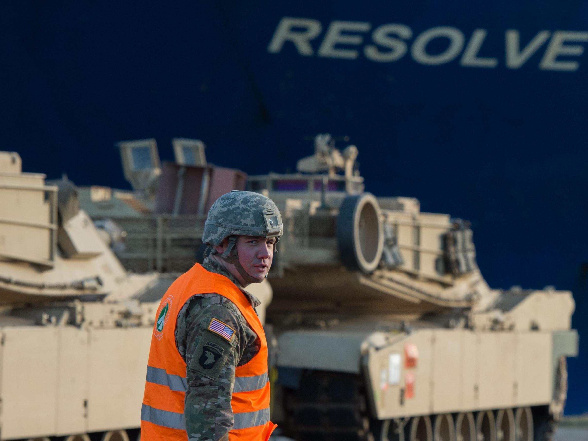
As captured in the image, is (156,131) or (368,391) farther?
(156,131)

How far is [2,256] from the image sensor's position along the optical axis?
1864 cm

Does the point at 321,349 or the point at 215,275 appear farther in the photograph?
the point at 321,349

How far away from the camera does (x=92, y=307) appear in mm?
19263

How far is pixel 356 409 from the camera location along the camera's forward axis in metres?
25.1

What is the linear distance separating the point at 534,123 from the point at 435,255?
16.0 meters

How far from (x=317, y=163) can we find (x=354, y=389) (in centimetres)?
695

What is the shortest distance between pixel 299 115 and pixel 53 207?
1066 inches

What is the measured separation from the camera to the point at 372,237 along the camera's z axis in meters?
26.9

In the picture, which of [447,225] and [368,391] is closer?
[368,391]

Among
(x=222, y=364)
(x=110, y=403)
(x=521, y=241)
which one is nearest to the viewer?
(x=222, y=364)

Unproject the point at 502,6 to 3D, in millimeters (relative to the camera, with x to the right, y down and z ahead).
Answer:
(4722, -4848, 44974)

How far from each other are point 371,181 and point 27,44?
8820 millimetres

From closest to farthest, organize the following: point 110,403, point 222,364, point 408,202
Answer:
point 222,364
point 110,403
point 408,202

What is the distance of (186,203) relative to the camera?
28.0 metres

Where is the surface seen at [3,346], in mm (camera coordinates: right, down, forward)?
(-2529, 1100, 17232)

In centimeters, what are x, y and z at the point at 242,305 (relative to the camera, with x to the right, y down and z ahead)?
(-19, 31, 719)

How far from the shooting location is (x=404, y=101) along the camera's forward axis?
4657 cm

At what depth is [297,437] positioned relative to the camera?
2650 cm

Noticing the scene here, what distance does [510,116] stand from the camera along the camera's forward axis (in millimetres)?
46099

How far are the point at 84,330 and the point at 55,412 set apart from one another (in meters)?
1.02

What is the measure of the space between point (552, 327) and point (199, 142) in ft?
21.7

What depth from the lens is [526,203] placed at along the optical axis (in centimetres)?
4660
